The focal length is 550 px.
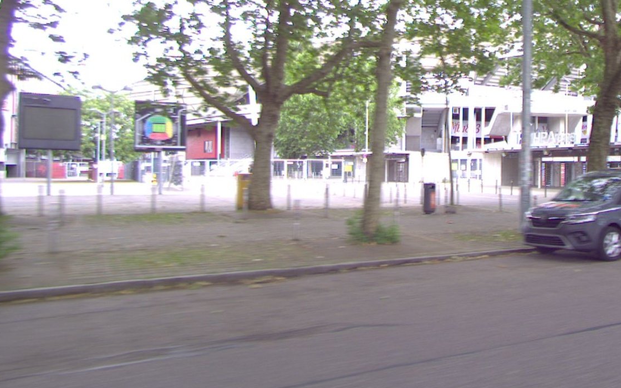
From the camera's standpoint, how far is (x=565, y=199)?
10014mm

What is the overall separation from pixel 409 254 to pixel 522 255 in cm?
229

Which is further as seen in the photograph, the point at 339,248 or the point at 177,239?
the point at 177,239

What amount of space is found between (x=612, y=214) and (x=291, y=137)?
66959 millimetres

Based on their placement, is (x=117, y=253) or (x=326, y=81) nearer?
(x=117, y=253)

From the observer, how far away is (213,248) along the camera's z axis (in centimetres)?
1131

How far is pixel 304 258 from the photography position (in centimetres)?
995

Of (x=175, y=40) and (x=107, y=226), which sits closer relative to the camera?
(x=107, y=226)

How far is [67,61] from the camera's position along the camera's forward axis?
683 inches

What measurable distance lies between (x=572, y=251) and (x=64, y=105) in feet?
94.1

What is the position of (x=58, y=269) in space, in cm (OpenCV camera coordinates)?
(-388, 112, 941)

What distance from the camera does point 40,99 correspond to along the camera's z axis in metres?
31.3

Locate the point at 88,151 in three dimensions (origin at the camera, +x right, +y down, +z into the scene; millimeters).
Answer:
(-25305, -4931, 68453)

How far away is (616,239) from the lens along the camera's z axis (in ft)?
31.8

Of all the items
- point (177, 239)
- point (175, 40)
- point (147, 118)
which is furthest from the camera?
point (147, 118)

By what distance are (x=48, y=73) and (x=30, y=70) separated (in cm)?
90

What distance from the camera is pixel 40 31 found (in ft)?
58.7

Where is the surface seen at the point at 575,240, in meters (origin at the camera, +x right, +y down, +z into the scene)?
(4.85, 0.83, 9.45)

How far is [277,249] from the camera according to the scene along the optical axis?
428 inches

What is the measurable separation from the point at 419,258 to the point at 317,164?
177 ft

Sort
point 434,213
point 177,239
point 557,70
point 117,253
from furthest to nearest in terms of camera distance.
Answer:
point 557,70 → point 434,213 → point 177,239 → point 117,253

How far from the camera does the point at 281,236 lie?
41.7ft

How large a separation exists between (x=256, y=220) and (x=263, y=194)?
252 cm
